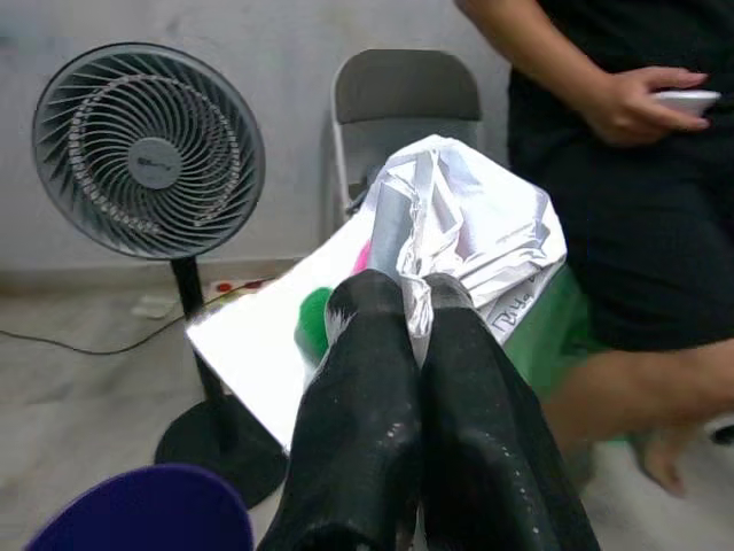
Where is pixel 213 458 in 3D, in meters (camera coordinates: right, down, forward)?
(-0.295, 0.365, 0.897)

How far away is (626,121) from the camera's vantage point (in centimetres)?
56.8

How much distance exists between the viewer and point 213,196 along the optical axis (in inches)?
23.51

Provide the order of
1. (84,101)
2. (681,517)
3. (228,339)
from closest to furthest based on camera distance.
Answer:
(228,339)
(84,101)
(681,517)

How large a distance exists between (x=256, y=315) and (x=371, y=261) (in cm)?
3.3

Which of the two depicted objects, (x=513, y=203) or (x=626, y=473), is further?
(x=626, y=473)

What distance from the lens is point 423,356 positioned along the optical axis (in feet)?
0.23

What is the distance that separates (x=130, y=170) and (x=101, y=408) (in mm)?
701

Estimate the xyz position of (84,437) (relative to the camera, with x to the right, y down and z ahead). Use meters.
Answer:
(-0.579, 0.346, 0.954)

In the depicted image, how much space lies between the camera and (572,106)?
0.63m

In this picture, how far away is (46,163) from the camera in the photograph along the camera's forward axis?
1.720 feet

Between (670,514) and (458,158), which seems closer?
(458,158)

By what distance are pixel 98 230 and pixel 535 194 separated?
582 millimetres

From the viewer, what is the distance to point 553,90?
642 mm

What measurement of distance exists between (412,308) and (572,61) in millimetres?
657

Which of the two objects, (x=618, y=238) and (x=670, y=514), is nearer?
(x=618, y=238)

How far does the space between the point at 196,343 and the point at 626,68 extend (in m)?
0.70

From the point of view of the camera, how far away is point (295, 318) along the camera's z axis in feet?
0.40

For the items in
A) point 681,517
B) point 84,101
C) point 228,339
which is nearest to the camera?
point 228,339

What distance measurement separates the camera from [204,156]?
0.58 meters

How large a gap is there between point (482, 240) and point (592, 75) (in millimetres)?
600

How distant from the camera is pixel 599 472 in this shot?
3.104 feet

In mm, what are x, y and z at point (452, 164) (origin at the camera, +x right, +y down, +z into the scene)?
(23, -28, 125)
